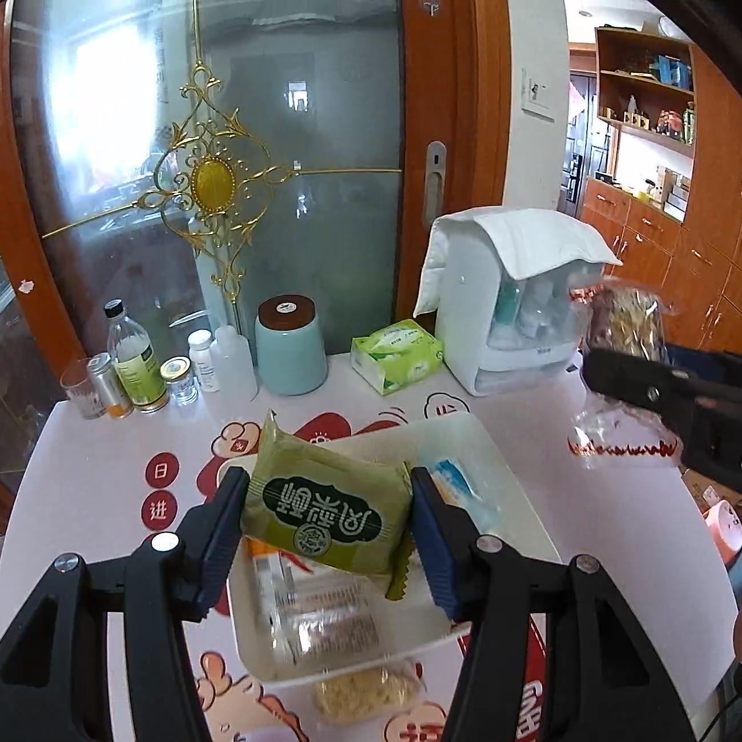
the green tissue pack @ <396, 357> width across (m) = 0.102
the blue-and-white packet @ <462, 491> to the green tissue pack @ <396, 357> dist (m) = 0.238
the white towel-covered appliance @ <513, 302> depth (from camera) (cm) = 45.4
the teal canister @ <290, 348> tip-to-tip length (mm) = 162
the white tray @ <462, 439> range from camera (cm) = 43.1
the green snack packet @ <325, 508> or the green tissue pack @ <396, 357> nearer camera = green snack packet
